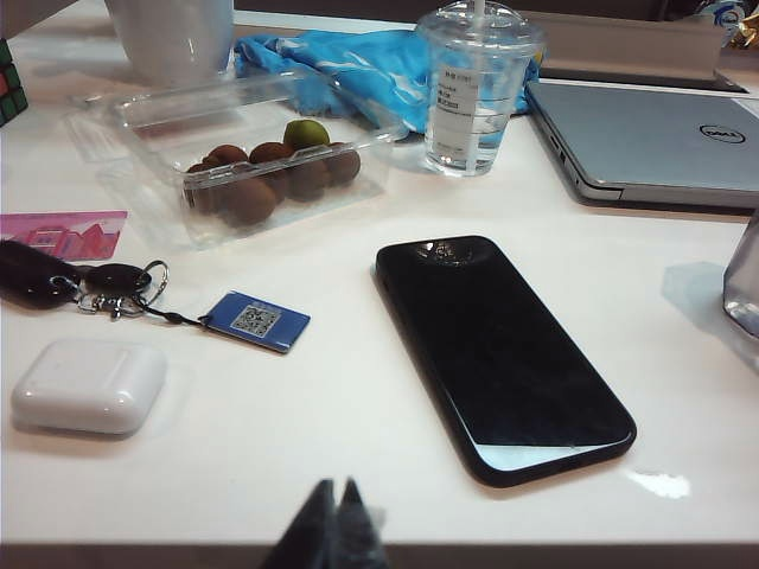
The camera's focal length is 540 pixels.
[request] Please report the left/right offset of the black phone located at [528, 409] from the gripper. Reply in plain English.
[reply] 7.1 centimeters to the right to line up with the black phone located at [528, 409].
[request] How far must you still advance to be level with the black phone located at [528, 409]? Tell me briefly.
[reply] 12.4 centimeters along the approach axis.
